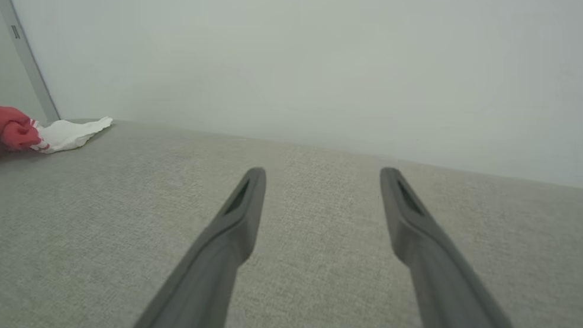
### Tell me how much more distant the spot at (53, 129) is than the spot at (363, 288). I need it in mm.
approx. 320 mm

### the spot at (543, 304) further than 400 mm from cam
True or false?
false

### From the camera, how far is the plain pale wall @ (357, 38) in mm?
approx. 454 mm

### How much further from the camera does the spot at (301, 55) appear to be than the spot at (115, 162) in mm?
approx. 140 mm

### When you look at this picture and think about how far things are from the camera, which would you say is nearer, the grey strip @ (21, 45) or the spot at (171, 250)?
the spot at (171, 250)

